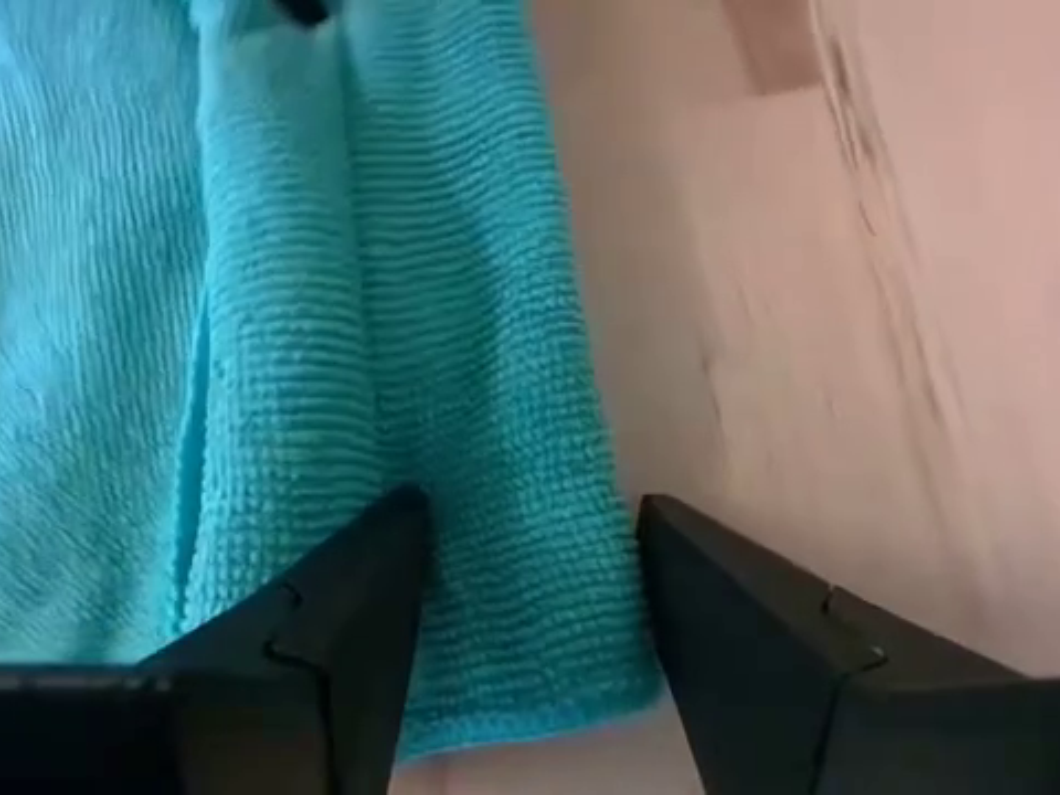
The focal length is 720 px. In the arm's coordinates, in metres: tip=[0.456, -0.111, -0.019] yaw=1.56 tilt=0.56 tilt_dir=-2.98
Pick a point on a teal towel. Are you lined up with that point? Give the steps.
Teal towel: pixel (173, 288)
Going straight down, the gripper lands at: (547, 529)
Gap right in the image ≈ -0.062 m
Gap up in the image ≈ 0.040 m
Image right, in the arm's axes = (cos(yaw), sin(yaw)) = (cos(1.56), sin(1.56)) = (0.011, 1.000)
Image up, in the arm's axes = (-sin(yaw), cos(yaw)) = (-1.000, 0.011)
Move = gap right · image right + gap up · image up = -0.062 · (0.011, 1.000) + 0.040 · (-1.000, 0.011) = (-0.041, -0.062) m
New position = tip + move = (0.456, -0.111) + (-0.041, -0.062) = (0.415, -0.173) m
Length of the move = √((-0.041)² + (-0.062)²) = 0.074 m
Lined up (within 0.02 m)? 0.074 ≥ 0.02, so no
